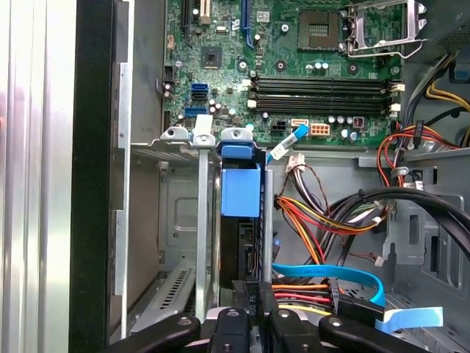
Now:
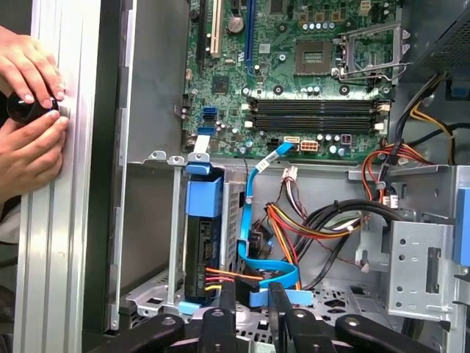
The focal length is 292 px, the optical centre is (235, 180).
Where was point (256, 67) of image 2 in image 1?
[257, 37]
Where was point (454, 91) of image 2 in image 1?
[456, 74]
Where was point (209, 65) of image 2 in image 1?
[196, 33]
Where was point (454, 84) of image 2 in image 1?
[457, 67]
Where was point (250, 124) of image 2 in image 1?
[253, 104]
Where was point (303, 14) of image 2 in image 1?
out of view
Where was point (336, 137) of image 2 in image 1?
[349, 120]
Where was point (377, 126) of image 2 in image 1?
[394, 107]
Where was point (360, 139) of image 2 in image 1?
[371, 122]
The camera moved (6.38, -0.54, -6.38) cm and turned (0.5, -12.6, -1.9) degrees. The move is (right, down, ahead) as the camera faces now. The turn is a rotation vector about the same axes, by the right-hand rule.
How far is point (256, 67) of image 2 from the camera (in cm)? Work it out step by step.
In image 1: (257, 37)
Lens distortion: small
Corrected for the turn = (257, 37) rotated by (-0.5, 12.6, 1.9) degrees = (329, 36)
Shift in x = 329 - 256 = 73 px
Pixels from centre = 329 - 235 = 94 px
Depth = (focal length * move right - pixels from centre * move ahead) / shift = (292 * 6.38 - 94 * (-6.38)) / 73 = (1862.96 - (-599.72)) / 73 = 2462.68 / 73 = 33.7 cm
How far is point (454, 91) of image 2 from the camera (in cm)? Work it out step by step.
In image 1: (456, 74)
Lens distortion: small
Corrected for the turn = (456, 74) rotated by (-0.5, 12.6, 1.9) degrees = (583, 63)
Shift in x = 583 - 454 = 129 px
Pixels from centre = 583 - 235 = 348 px
Depth = (focal length * move right - pixels from centre * move ahead) / shift = (292 * 6.38 - 348 * (-6.38)) / 129 = (1862.96 - (-2220.24)) / 129 = 4083.2 / 129 = 31.7 cm
